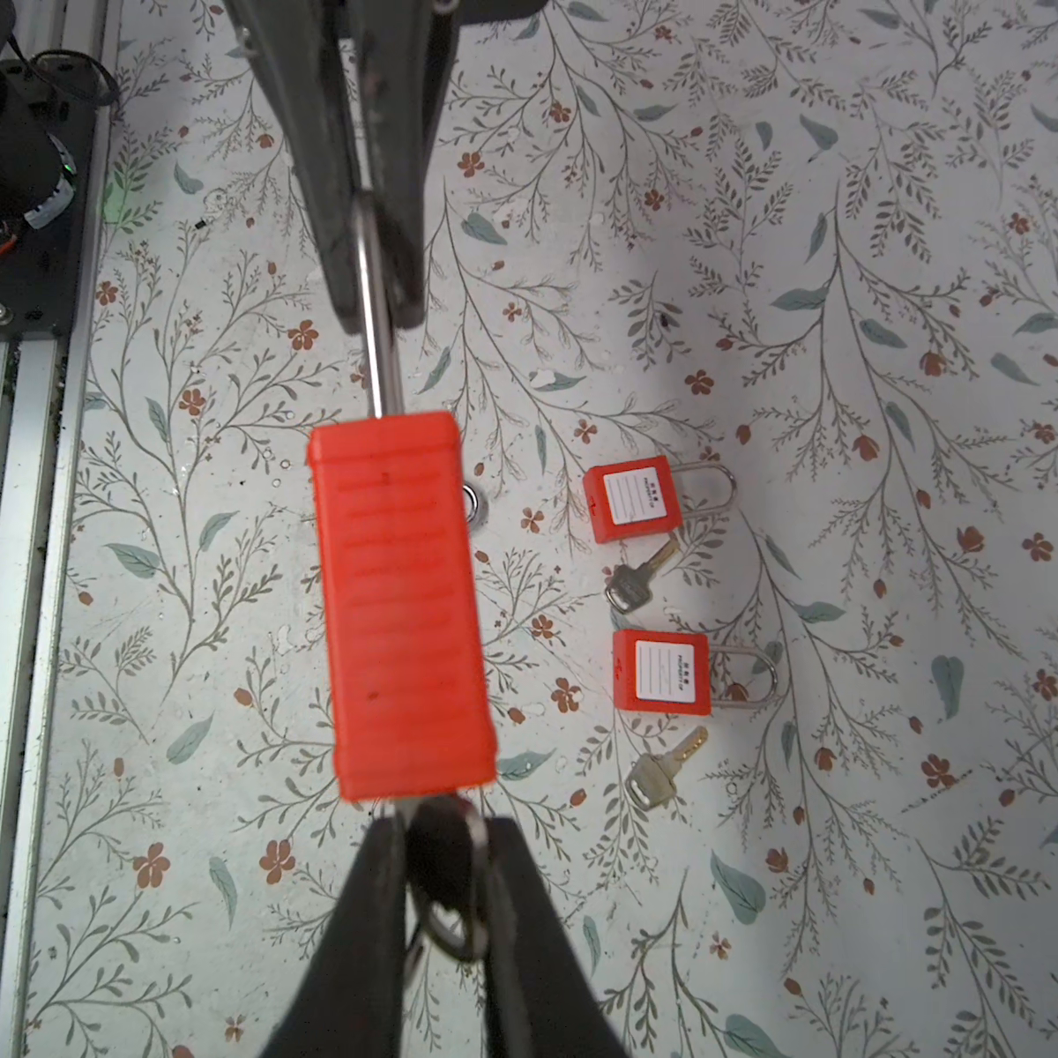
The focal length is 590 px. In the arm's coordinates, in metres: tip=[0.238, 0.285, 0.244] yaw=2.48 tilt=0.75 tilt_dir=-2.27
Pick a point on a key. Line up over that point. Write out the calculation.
Key: pixel (654, 769)
Going straight down, the gripper lands at: (438, 851)
Error right in the picture ≈ 0.120 m
Error up in the picture ≈ -0.014 m (measured parallel to the ground, though from here the point appears above the landing spot)
Picture right, in the arm's axes = (cos(yaw), sin(yaw)) = (cos(2.48), sin(2.48)) = (-0.789, 0.614)
Picture up, in the arm's axes = (-sin(yaw), cos(yaw)) = (-0.614, -0.789)
Move = error right × picture right + error up × picture up = 0.120 × (-0.789, 0.614) + (-0.014) × (-0.614, -0.789) = (-0.086, 0.085) m
Goal = tip + move = (0.238, 0.285) + (-0.086, 0.085) = (0.152, 0.370) m
Length of the move = √((-0.086)² + 0.085²) = 0.121 m
Lined up before the move (within 0.02 m)? 0.121 ≥ 0.02, so no
